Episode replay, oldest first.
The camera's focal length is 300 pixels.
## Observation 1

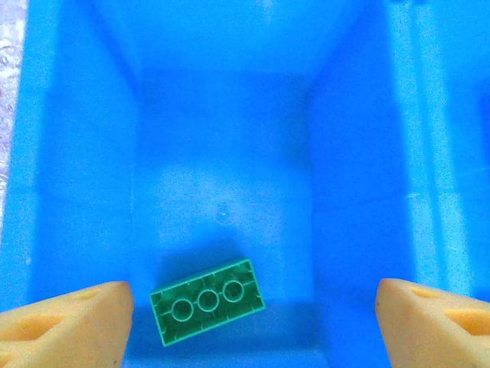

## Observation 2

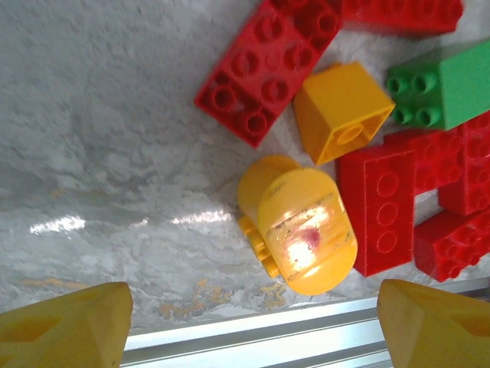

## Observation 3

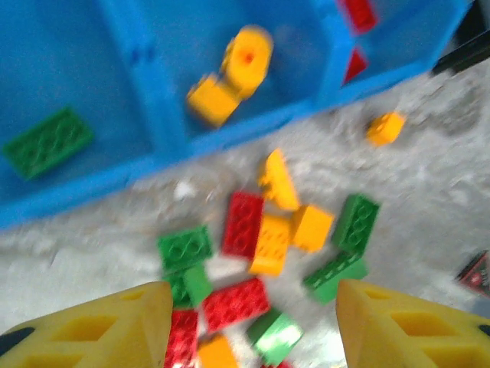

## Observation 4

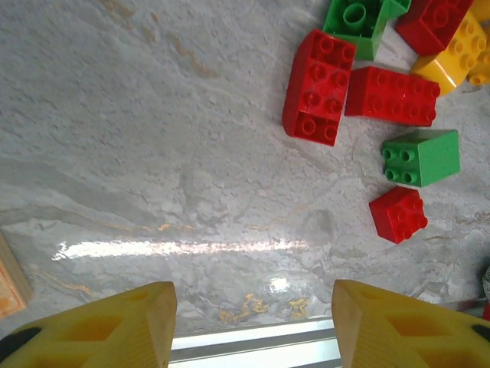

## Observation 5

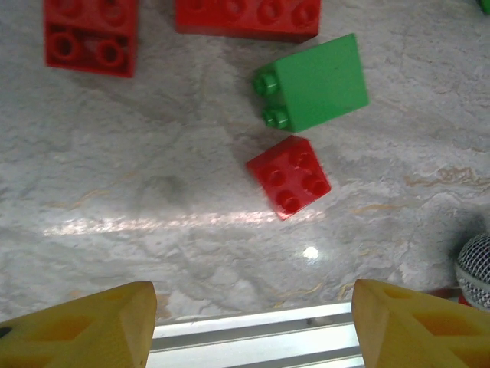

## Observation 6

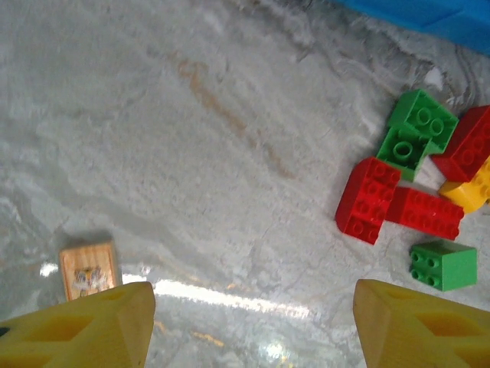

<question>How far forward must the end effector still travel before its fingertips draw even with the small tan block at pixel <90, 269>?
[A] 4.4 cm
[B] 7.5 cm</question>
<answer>[B]</answer>
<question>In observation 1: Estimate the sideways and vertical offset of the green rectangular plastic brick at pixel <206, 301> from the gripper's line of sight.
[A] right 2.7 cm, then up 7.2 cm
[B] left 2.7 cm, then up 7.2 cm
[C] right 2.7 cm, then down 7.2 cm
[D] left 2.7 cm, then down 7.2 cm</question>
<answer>[D]</answer>
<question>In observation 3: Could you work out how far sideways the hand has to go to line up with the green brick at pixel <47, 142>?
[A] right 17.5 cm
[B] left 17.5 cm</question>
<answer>[B]</answer>
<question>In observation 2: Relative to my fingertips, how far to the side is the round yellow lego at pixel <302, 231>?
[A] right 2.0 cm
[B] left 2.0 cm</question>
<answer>[A]</answer>
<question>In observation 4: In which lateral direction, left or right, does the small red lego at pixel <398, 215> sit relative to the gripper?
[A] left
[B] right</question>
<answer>[B]</answer>
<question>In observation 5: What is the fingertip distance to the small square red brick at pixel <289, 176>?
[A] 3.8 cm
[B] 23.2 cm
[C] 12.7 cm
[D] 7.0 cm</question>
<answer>[D]</answer>
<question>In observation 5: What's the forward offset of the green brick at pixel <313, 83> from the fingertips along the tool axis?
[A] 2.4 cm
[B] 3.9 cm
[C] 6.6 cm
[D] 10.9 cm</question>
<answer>[C]</answer>
